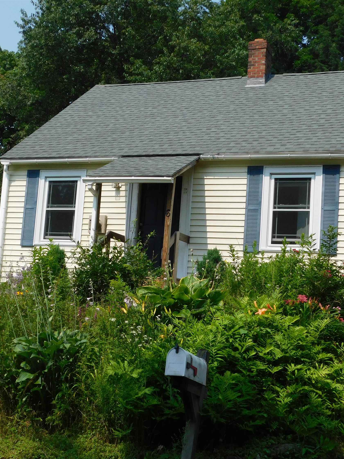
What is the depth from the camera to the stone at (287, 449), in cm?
640.0
